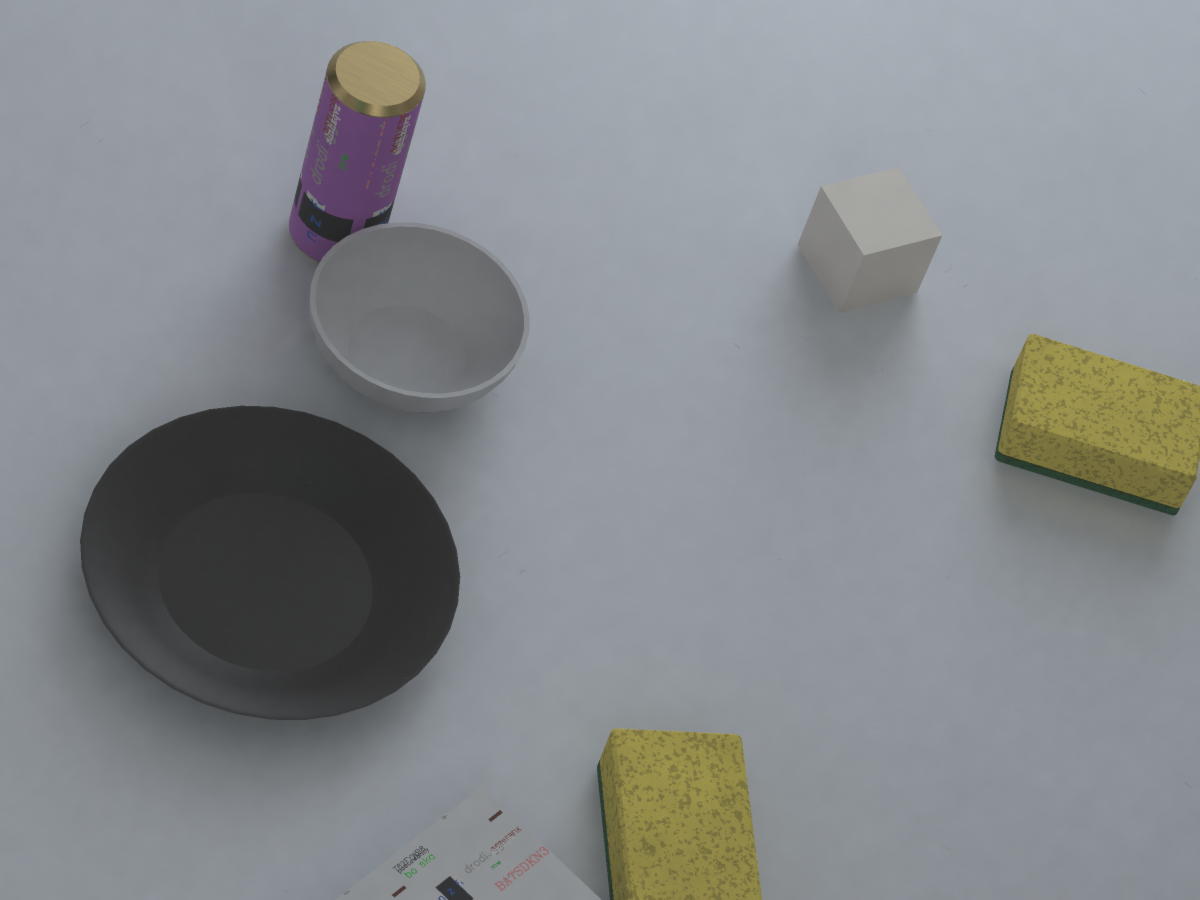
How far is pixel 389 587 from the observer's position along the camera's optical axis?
7.116 ft

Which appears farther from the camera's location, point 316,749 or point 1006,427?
point 1006,427

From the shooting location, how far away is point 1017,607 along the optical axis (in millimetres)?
2261

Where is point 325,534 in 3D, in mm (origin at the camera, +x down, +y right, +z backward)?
(44, -143, -2185)

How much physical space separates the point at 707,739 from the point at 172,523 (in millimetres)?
299

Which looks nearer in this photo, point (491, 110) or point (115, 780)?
point (115, 780)

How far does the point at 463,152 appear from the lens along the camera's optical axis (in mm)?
2370

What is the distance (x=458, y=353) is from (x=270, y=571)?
186mm

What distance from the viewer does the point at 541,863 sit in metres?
2.06

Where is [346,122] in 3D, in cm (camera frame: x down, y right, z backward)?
(-17.2, -13.3, -220.6)

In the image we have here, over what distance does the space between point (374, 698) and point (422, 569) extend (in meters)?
0.09

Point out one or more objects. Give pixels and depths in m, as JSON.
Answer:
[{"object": "sponge", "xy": [1101, 425], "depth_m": 2.305}, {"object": "plate", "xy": [270, 563], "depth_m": 2.166}]

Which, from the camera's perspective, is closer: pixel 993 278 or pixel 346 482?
pixel 346 482

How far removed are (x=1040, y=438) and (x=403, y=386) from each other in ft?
1.15

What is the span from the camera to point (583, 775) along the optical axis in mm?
2134

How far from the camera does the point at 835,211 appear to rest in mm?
2336

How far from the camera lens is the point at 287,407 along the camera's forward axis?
223.4 centimetres

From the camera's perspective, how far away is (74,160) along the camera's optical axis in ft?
7.56
